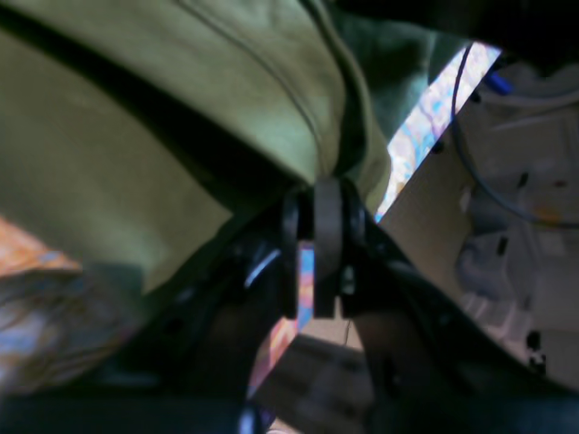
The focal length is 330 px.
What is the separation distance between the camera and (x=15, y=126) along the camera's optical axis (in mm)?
99

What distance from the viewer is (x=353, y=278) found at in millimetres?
91

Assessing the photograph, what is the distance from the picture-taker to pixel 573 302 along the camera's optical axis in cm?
163.7

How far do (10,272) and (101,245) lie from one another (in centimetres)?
2.4

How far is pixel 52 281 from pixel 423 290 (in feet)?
0.365

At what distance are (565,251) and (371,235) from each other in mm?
2236

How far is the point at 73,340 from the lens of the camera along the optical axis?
111 mm

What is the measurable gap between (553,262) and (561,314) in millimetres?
287

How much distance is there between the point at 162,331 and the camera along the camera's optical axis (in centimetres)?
6.2

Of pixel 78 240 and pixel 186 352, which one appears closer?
pixel 186 352

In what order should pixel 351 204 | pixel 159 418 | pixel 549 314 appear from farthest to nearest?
1. pixel 549 314
2. pixel 351 204
3. pixel 159 418

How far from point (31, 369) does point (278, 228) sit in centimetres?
8.7

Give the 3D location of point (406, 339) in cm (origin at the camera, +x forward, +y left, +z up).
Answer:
(6.4, -2.4, -2.5)

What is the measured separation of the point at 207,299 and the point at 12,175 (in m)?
0.074

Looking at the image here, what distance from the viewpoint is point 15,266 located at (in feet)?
0.345

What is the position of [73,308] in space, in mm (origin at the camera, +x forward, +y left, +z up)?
(112, 69, -30)

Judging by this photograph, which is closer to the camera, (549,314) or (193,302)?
(193,302)

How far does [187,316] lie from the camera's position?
0.065 meters

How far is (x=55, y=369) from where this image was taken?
0.354 feet

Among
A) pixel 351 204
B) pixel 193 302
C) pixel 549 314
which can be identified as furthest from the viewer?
pixel 549 314

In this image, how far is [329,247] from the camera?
9.3 cm

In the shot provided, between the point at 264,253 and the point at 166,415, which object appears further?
the point at 264,253

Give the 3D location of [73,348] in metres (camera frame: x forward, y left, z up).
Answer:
(0.111, 0.069, -0.042)
